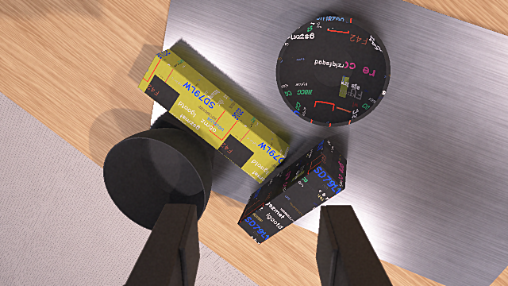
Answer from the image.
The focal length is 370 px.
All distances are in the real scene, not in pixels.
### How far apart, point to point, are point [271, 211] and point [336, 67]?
155 millimeters

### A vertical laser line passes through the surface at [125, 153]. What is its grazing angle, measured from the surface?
15 degrees

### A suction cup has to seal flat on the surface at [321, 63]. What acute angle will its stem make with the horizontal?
90 degrees

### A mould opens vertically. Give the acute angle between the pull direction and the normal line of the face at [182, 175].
0 degrees

